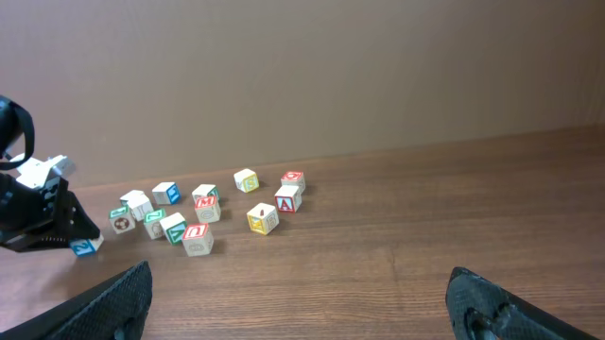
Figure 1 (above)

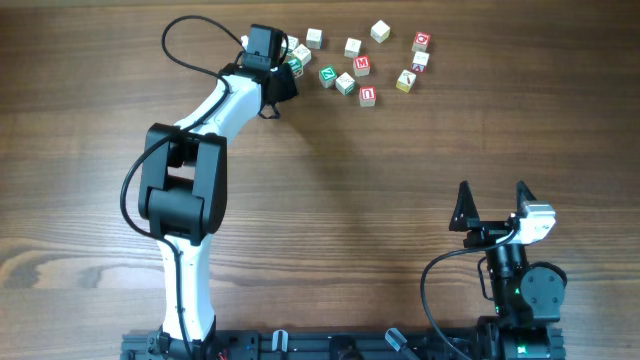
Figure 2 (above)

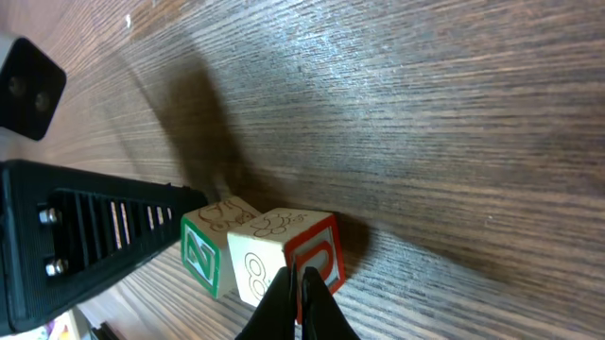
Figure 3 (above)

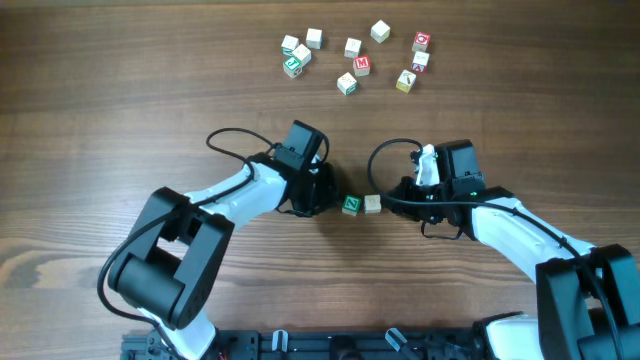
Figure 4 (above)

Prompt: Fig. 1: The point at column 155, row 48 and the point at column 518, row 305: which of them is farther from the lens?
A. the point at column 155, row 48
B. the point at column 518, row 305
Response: A.

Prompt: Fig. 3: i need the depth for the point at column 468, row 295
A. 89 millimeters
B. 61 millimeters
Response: A.

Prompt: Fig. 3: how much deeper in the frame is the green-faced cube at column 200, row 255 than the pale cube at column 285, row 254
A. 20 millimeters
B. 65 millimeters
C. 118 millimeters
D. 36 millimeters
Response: D.

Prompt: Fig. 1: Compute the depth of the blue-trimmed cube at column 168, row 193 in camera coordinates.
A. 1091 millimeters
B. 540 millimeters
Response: B.

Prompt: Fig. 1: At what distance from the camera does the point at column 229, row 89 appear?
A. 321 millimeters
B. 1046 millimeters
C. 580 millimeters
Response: C.

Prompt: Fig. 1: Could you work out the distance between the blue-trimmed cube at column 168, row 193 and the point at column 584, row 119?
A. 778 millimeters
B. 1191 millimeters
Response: A.

